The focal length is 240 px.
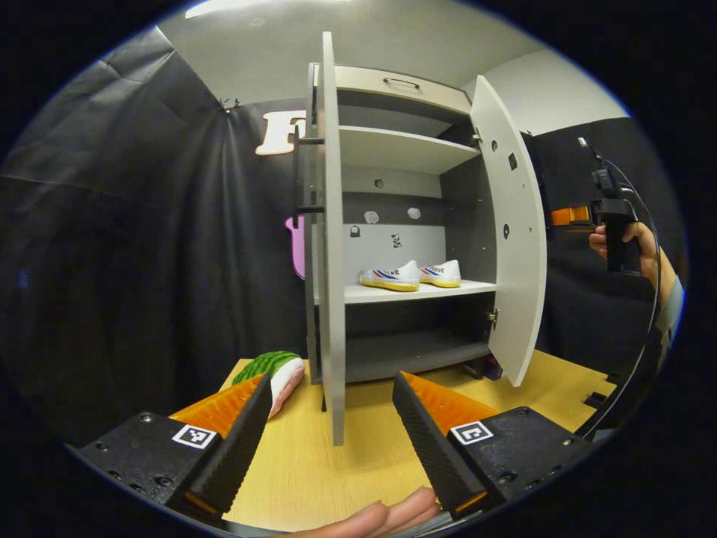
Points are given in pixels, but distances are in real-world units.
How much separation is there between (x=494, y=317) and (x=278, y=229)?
79.7cm

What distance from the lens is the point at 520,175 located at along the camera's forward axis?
419 millimetres

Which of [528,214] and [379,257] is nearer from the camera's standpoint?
[528,214]

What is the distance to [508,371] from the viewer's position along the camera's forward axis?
1.476 feet

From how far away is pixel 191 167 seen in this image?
605 millimetres

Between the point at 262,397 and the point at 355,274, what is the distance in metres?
0.644

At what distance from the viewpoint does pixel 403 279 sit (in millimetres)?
519

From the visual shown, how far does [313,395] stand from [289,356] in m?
0.140

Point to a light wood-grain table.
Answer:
[308, 464]

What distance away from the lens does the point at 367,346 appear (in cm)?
58.9

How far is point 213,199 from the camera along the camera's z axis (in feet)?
2.412

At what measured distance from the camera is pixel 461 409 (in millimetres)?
93

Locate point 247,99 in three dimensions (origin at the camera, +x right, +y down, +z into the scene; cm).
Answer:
(-51.3, -96.9, 80.2)

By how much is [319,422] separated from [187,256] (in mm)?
663

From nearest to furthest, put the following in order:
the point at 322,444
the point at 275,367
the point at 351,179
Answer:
the point at 322,444, the point at 275,367, the point at 351,179

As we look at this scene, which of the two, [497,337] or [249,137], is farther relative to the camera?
[249,137]

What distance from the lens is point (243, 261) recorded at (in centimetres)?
82.5

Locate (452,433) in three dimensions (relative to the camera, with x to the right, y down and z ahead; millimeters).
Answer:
(40, 72, 67)
